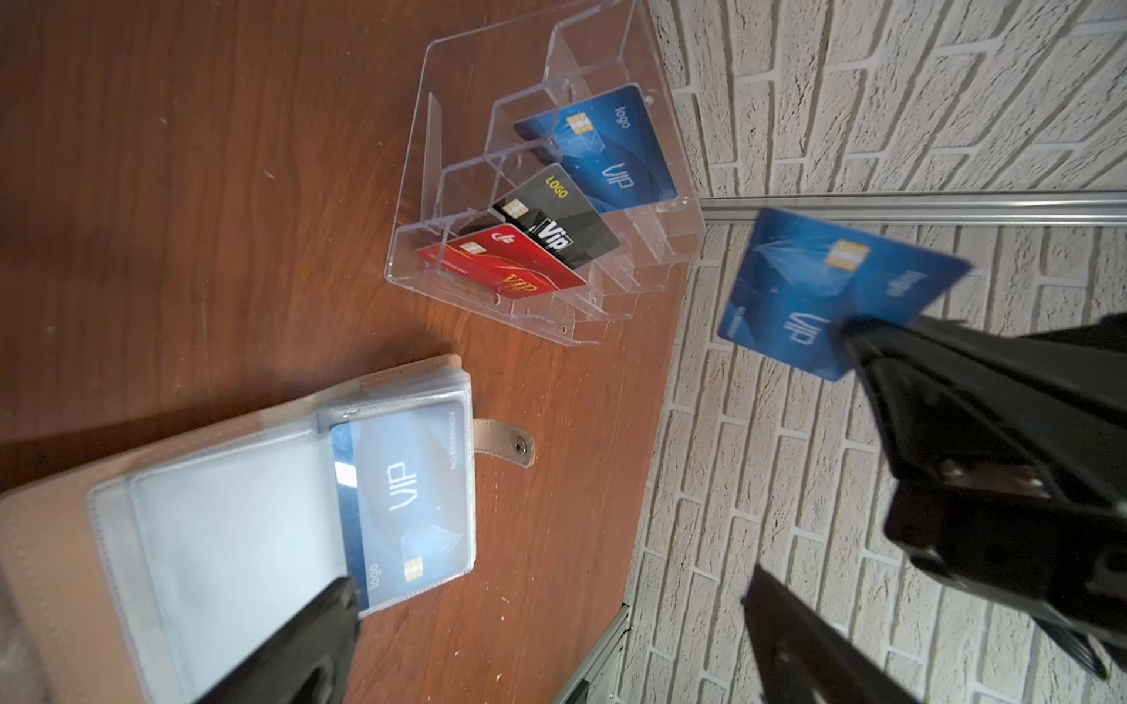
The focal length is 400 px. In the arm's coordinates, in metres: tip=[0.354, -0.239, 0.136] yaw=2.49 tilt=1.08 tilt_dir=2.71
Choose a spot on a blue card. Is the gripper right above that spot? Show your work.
Blue card: pixel (812, 287)
Going straight down, the gripper lands at: (298, 469)
Gap right in the picture ~ 0.145 m
Gap up in the picture ~ 0.056 m
Picture right, in the arm's axes = (cos(yaw), sin(yaw)) = (cos(2.49), sin(2.49)) = (-0.795, 0.606)
Picture up, in the arm's axes = (-sin(yaw), cos(yaw)) = (-0.606, -0.795)
Move = gap right * picture right + gap up * picture up = 0.145 * (-0.795, 0.606) + 0.056 * (-0.606, -0.795) = (-0.149, 0.043) m
Target = tip + move = (0.354, -0.239) + (-0.149, 0.043) = (0.205, -0.196) m
Length of the move = sqrt((-0.149)**2 + 0.043**2) = 0.155 m
Lined up (within 0.02 m)? 0.155 >= 0.02, so no
